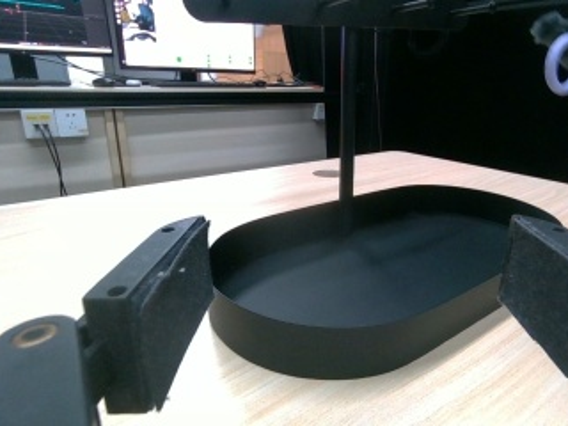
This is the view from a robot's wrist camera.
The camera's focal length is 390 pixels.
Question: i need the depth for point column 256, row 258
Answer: 11.6 in from the camera.

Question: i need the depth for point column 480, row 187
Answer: 20.0 in from the camera.

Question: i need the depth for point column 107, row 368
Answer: 2.7 in from the camera.

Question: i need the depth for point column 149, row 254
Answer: 3.1 in from the camera.

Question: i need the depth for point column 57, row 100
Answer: 47.1 in from the camera.

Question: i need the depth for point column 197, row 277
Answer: 3.7 in from the camera.

